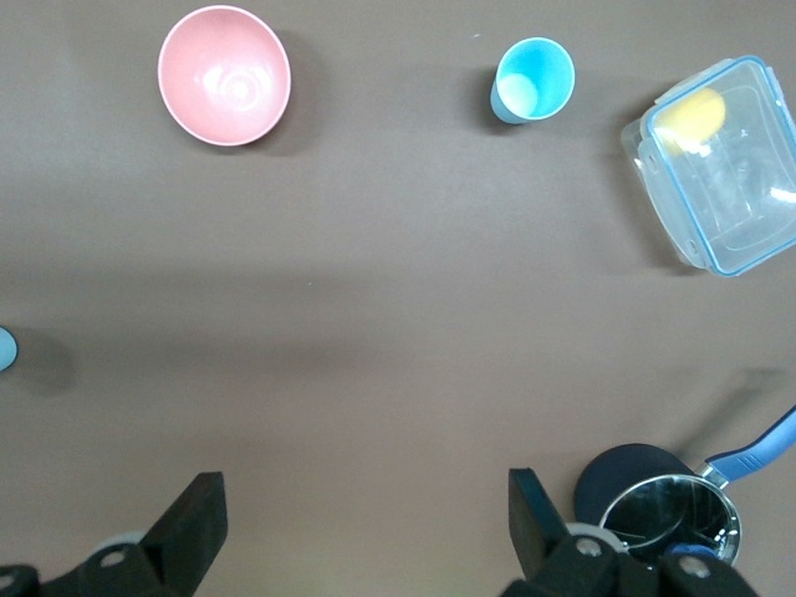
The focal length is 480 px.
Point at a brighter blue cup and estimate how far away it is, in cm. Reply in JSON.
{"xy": [535, 80], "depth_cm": 53.0}
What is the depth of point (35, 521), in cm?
62.4
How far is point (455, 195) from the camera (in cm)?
56.3
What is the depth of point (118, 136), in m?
0.542
